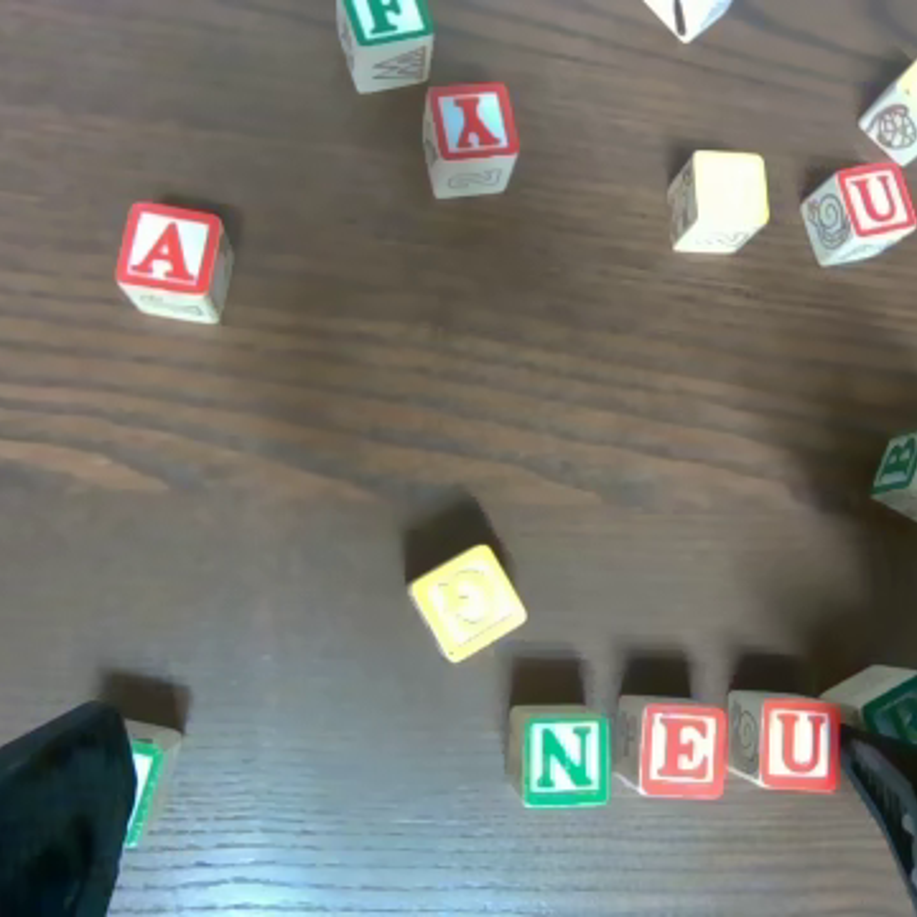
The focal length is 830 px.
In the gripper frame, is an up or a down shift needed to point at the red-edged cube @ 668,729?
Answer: down
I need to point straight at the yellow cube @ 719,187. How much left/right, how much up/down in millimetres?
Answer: right: 75, up: 26
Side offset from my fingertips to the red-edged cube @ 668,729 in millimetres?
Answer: right: 50
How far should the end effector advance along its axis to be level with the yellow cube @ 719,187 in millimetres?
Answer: 265
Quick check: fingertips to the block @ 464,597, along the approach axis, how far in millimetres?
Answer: 159
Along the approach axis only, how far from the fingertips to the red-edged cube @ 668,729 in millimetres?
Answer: 144
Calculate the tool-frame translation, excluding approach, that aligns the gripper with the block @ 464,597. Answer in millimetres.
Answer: left: 20, down: 92
